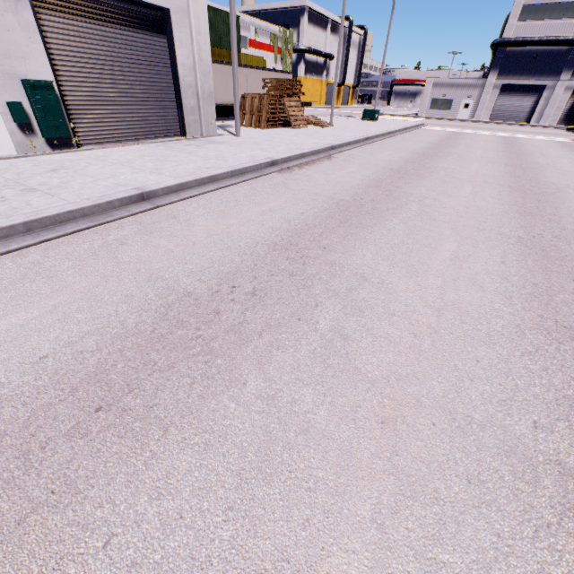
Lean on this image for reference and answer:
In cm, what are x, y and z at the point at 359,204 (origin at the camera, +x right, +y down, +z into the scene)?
(174, -198, 691)

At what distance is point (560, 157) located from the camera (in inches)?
602

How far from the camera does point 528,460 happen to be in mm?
2086

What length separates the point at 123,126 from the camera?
457 inches

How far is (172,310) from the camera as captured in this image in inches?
130

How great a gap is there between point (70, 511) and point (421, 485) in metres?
2.21

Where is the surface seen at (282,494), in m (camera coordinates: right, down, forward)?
(-0.03, 1.33, 1.84)

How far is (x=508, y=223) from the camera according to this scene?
20.6 ft

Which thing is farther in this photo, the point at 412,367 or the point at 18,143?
the point at 18,143

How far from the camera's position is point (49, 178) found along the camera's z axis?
6.70m

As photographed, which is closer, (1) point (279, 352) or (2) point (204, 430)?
(2) point (204, 430)

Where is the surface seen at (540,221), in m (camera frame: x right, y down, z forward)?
(5.71, -1.46, 6.46)

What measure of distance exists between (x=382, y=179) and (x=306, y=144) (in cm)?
540

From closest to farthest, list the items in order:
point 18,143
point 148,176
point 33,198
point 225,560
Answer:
point 225,560 < point 33,198 < point 148,176 < point 18,143

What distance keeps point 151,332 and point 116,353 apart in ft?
1.23

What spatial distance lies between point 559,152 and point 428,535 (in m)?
23.8

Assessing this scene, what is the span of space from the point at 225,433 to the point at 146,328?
151 centimetres

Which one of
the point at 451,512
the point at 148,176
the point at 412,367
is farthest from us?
the point at 148,176

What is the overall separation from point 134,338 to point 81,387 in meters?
0.62

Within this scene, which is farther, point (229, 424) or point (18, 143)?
point (18, 143)

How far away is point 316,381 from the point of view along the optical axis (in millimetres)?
2578

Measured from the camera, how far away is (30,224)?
466 cm

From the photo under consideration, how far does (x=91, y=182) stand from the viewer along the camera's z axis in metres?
6.54
